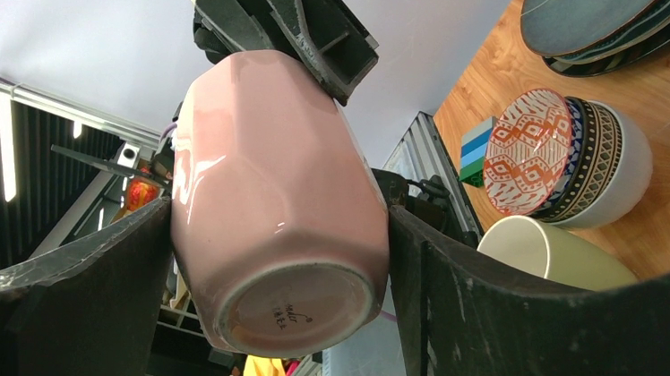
**Question:** How wide is the pink mug, for grasping purposes?
A) 3 inches
B) 6 inches
**Answer:** A

**Question:** Give the depth of the pink mug relative to the camera.
A) 9 inches
B) 4 inches
**Answer:** B

**Question:** Need the pink mug's length.
A) 5 inches
B) 8 inches
**Answer:** A

